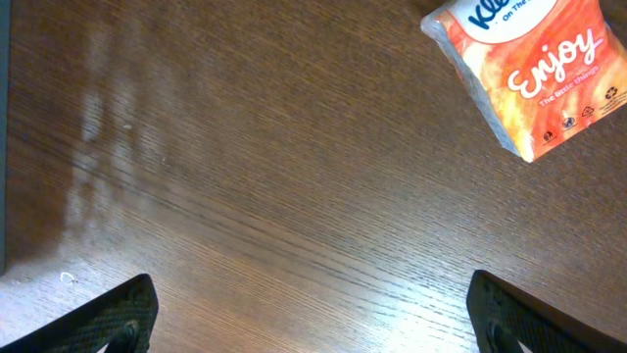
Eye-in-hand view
The spot at pixel x=295, y=319 is it farther from camera than the spot at pixel x=409, y=37?
Yes.
Say which is more distant from the camera: the spot at pixel x=209, y=145 or the spot at pixel x=38, y=253.
I'd go with the spot at pixel x=38, y=253.
Report the depth value at the spot at pixel x=251, y=242. Give it in cm.
Maybe 20.3 cm.
